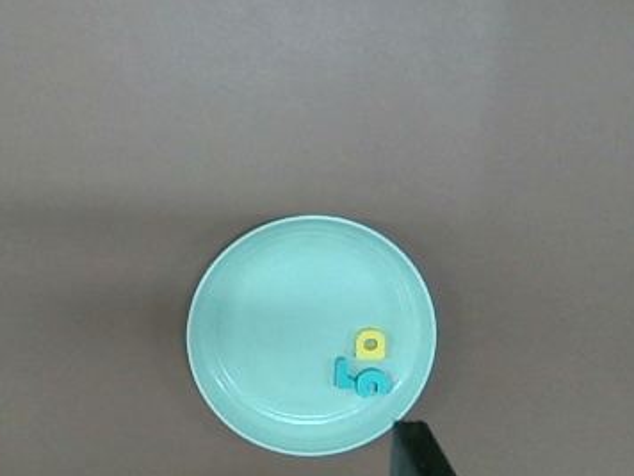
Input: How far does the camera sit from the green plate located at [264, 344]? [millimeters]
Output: 577 millimeters
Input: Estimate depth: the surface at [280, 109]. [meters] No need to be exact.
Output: 0.55 meters
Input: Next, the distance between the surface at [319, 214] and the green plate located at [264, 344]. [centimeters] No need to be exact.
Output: 12 centimeters
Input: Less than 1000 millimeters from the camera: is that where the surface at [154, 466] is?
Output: yes
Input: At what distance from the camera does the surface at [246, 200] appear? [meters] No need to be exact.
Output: 0.56 meters
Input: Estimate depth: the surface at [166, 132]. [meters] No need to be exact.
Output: 0.54 meters
